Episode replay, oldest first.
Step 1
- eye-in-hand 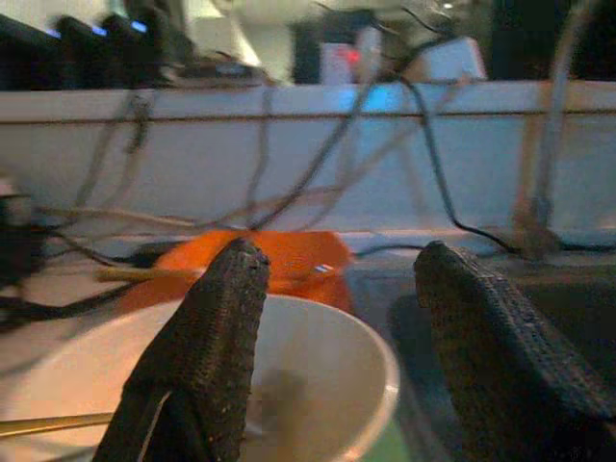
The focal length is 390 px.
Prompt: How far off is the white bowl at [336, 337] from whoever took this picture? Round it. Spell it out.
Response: Twenty-two centimetres

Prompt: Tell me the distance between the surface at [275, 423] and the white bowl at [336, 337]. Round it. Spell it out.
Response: Six centimetres

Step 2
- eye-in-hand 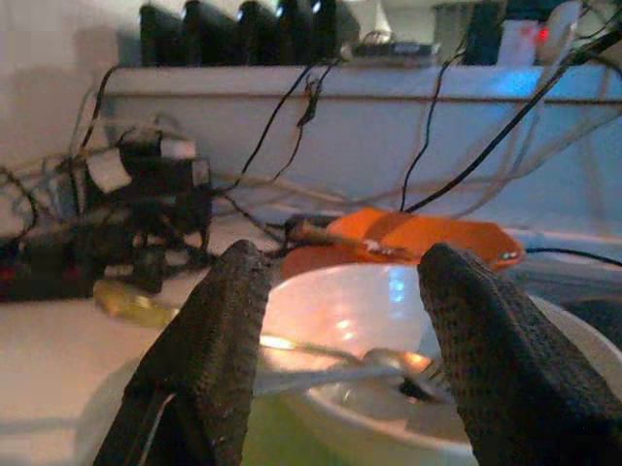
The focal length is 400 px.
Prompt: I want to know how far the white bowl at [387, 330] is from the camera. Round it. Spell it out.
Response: Twenty-five centimetres

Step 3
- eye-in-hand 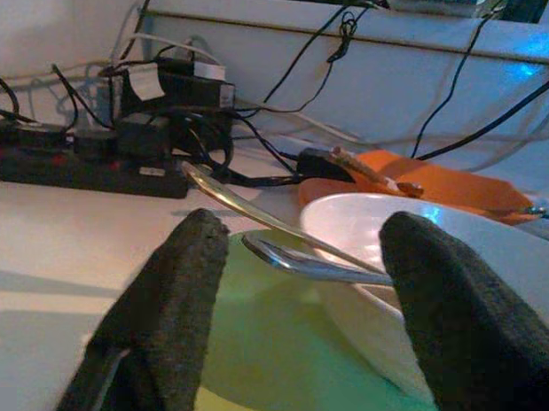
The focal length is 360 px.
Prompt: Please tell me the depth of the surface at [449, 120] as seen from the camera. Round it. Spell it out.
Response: Forty-eight centimetres

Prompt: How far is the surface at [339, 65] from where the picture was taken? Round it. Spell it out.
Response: Fifty-two centimetres

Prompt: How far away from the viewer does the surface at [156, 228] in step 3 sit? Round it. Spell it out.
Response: Thirty-one centimetres

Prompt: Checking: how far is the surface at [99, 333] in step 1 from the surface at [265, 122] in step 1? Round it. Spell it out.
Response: Thirty-five centimetres

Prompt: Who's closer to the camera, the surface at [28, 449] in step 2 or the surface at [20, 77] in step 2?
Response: The surface at [28, 449] in step 2

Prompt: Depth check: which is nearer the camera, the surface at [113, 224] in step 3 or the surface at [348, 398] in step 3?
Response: The surface at [348, 398] in step 3

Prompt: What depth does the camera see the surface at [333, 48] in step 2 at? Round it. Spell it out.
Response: Fifty-six centimetres

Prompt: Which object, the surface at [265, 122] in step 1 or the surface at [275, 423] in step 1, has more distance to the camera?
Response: The surface at [265, 122] in step 1

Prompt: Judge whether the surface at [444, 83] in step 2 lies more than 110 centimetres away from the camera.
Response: Nope

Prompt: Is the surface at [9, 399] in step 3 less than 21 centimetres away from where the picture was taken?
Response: Yep

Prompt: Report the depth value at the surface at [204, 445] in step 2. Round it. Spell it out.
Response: Six centimetres

